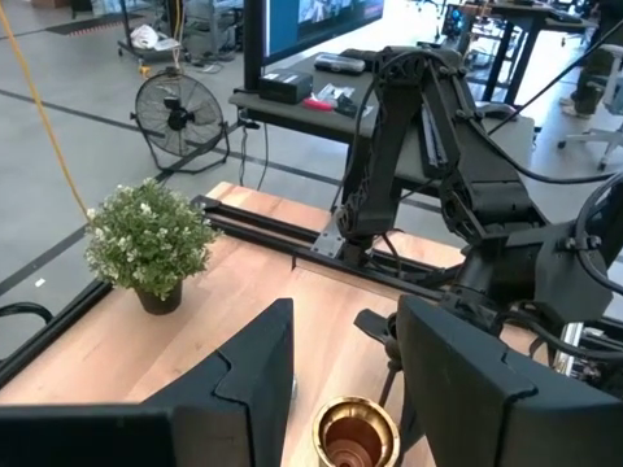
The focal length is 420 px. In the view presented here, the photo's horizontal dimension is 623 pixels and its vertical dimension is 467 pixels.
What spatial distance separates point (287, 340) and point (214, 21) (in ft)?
17.045

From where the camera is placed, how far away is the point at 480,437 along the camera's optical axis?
6.5cm

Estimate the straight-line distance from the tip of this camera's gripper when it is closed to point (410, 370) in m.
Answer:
0.023

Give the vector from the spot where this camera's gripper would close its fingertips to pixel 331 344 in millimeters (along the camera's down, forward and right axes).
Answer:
(158, 564, 24)

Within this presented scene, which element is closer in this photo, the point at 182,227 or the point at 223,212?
the point at 182,227

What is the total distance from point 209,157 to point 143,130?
0.463 m

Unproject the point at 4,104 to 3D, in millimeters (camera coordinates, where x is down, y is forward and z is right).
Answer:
(-1073, 3408, -2550)

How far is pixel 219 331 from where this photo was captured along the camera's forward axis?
0.673 metres

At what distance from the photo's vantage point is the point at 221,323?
68.8 centimetres

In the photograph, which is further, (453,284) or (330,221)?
(330,221)

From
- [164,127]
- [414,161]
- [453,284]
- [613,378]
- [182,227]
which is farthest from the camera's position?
[164,127]

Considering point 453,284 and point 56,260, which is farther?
point 56,260

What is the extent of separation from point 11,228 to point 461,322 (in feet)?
8.581

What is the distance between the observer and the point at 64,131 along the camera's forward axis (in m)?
3.117

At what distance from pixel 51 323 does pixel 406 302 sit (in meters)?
0.697

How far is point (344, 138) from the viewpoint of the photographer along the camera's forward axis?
103.7 centimetres

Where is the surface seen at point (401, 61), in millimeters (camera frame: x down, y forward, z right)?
(-211, 519, 111)

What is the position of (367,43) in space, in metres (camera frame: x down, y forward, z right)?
(-0.710, 1.572, 0.210)

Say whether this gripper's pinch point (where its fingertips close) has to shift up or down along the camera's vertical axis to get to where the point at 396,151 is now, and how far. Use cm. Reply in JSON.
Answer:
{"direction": "up", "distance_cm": 14.7}

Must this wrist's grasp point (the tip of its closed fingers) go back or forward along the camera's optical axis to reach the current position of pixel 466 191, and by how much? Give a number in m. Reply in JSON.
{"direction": "forward", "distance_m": 0.290}

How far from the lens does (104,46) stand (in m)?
5.011

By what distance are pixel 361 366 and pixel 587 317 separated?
1.234ft

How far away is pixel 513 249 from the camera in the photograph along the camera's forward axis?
0.358m

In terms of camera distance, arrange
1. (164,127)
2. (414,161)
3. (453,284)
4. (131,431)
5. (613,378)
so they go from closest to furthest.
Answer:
1. (131,431)
2. (453,284)
3. (613,378)
4. (414,161)
5. (164,127)

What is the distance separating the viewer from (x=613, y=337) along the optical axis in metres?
0.720

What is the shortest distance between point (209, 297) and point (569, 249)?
56.4 centimetres

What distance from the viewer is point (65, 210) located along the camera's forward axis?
2.324m
